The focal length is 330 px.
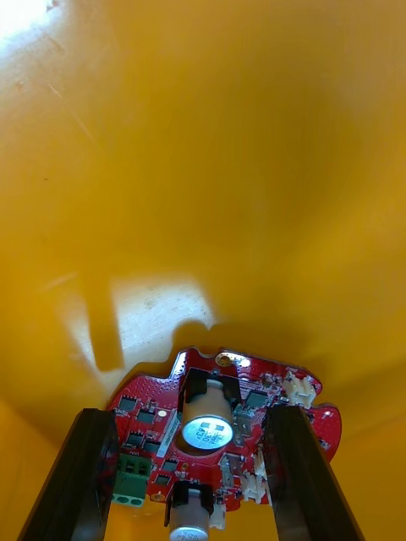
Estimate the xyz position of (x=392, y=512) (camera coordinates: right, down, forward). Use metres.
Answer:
(0.078, 0.099, 0.130)

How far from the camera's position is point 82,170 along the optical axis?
0.267 ft

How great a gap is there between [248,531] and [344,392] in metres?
0.073

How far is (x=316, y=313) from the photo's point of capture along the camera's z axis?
0.375ft

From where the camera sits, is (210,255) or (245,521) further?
(245,521)

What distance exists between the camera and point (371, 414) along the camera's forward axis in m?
0.147

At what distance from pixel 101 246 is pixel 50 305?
25 millimetres

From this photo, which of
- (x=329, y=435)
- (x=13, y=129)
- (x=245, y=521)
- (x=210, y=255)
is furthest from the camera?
(x=245, y=521)

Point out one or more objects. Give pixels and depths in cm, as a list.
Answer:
- round red circuit board [224,423]: 9.7 cm

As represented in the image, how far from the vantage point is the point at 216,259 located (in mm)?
98

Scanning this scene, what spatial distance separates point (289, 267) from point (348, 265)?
0.020 metres

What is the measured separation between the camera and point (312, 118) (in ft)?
0.272

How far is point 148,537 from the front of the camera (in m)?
0.147

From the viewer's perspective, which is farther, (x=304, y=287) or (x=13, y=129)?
(x=304, y=287)

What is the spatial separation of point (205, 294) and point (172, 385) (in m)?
0.033

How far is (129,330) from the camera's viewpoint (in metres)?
0.107

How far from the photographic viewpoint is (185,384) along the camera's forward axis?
10.9cm

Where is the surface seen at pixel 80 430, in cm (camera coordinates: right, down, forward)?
(-3.1, 4.6, 8.9)
